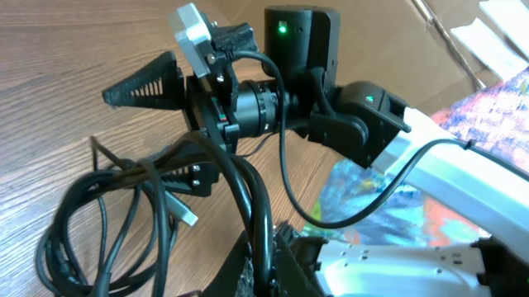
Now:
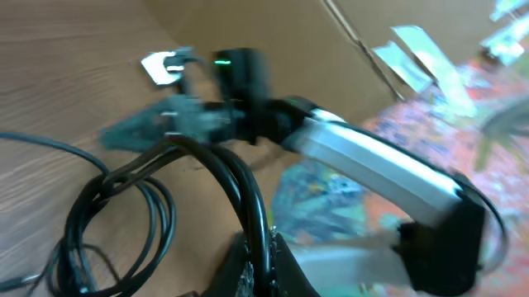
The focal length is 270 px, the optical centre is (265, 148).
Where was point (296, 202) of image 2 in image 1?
[346, 197]
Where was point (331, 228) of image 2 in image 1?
[384, 229]
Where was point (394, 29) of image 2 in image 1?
[483, 4]
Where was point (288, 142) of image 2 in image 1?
moved
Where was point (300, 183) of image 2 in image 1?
[352, 178]
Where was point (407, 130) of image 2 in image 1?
[488, 125]
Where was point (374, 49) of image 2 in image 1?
[453, 30]
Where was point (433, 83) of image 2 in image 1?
[527, 68]
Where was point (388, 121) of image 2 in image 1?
[463, 114]
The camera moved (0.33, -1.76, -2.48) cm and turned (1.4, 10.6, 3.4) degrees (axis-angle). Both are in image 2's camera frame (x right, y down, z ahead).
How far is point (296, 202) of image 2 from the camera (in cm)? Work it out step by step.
In image 1: (346, 197)
Lens distortion: small
With the camera's turn undone = (346, 197) rotated by (-1.4, -10.6, -3.4) degrees = (297, 199)
Shift in y = 199 − 202 = -3 px, too small to triangulate
Depth by eye ≈ 107.9 cm
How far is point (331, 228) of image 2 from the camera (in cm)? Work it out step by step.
In image 1: (384, 229)
Lens distortion: small
With the camera's turn undone = (384, 229) rotated by (-1.4, -10.6, -3.4) degrees = (333, 226)
Shift in x = 333 − 331 = 2 px, too small to triangulate
Depth by eye ≈ 107.2 cm
